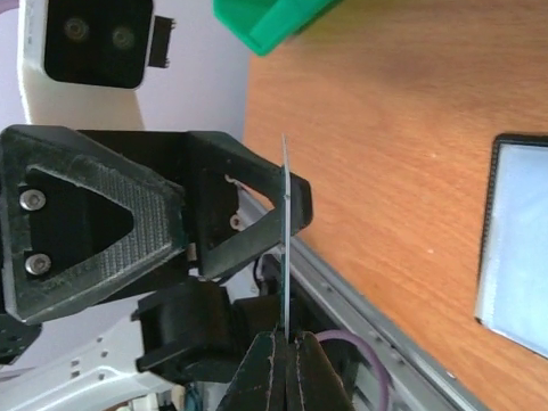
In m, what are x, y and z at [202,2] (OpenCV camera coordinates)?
(-0.097, -0.275, 0.602)

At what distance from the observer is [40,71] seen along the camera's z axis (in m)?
0.169

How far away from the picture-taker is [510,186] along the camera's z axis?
0.216m

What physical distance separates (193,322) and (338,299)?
131mm

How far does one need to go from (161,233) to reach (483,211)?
0.641ft

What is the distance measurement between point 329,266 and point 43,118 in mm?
290

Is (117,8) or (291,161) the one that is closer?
(117,8)

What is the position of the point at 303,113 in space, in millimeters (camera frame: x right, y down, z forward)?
(30, -92, 444)

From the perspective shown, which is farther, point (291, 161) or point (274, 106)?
point (274, 106)

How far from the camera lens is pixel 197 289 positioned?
1.297ft

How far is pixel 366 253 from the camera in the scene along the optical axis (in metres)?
0.352

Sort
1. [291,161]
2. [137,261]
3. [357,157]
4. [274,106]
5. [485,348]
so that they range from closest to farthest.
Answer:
[137,261] < [485,348] < [357,157] < [291,161] < [274,106]

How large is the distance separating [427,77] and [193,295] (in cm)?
25.6

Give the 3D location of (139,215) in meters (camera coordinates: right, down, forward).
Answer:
(-0.035, 0.003, 0.116)

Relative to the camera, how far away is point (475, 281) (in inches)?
9.89

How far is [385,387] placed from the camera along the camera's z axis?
12.96 inches

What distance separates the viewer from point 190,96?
0.644m

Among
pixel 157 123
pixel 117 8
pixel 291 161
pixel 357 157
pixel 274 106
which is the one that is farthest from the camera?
pixel 157 123

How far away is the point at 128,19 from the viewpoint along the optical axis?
0.584 ft

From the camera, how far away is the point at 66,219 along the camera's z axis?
0.491ft

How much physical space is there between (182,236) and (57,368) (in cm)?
35.5

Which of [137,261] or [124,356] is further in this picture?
[124,356]

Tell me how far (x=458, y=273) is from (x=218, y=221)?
155 millimetres
